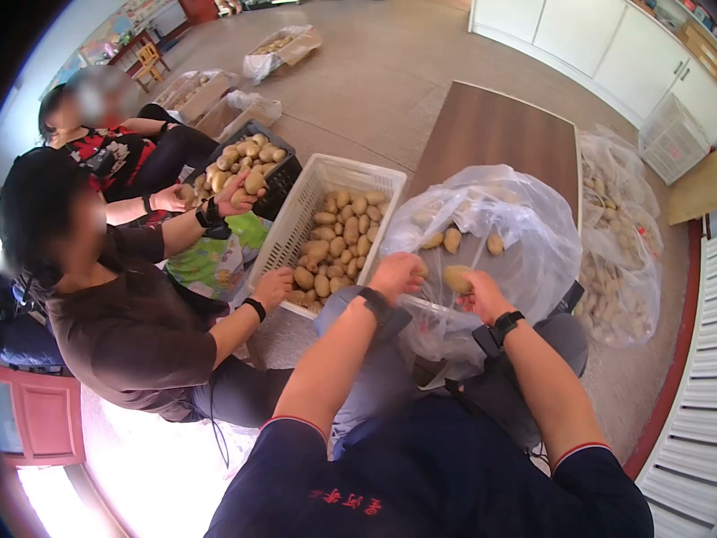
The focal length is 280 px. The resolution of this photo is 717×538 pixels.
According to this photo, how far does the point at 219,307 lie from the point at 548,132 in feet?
4.326

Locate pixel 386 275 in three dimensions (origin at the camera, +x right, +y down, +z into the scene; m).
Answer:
(0.051, 0.012, 0.500)

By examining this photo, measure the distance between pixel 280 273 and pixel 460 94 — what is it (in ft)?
2.955

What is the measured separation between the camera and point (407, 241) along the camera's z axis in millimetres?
626

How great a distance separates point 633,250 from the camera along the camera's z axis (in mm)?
712

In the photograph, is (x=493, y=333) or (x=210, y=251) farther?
(x=210, y=251)

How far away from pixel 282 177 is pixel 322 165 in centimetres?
13.9

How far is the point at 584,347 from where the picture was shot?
40.2 cm

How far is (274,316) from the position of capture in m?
0.979

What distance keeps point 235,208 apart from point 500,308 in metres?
0.610

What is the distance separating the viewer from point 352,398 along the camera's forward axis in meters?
0.507

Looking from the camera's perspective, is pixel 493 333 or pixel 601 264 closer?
pixel 493 333

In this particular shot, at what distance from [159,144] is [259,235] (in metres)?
0.667

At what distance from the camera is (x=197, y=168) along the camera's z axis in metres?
0.884

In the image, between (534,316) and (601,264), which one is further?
(601,264)

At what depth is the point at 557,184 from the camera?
0.701m

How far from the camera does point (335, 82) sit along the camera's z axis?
4.412 ft

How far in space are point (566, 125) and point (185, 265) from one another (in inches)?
56.10

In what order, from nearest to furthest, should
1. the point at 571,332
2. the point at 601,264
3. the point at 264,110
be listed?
the point at 571,332, the point at 601,264, the point at 264,110

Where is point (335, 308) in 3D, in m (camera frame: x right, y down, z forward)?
(-0.044, 0.077, 0.534)

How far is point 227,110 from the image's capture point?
131.9 centimetres

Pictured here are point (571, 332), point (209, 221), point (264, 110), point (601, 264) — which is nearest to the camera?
point (571, 332)

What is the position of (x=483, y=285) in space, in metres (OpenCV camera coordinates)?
(0.239, 0.030, 0.491)
